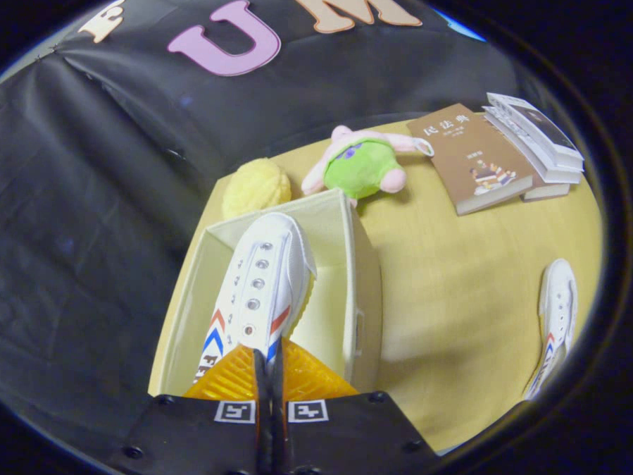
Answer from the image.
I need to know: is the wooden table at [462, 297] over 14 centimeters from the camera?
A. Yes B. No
A
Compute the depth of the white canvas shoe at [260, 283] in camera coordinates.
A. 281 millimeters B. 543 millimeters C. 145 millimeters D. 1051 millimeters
C
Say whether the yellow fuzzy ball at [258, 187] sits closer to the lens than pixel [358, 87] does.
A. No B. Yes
B
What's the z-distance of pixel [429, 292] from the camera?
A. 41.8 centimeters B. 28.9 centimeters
B
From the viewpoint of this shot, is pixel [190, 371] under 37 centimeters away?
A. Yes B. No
A
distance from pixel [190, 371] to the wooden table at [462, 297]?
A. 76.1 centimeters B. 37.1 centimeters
B
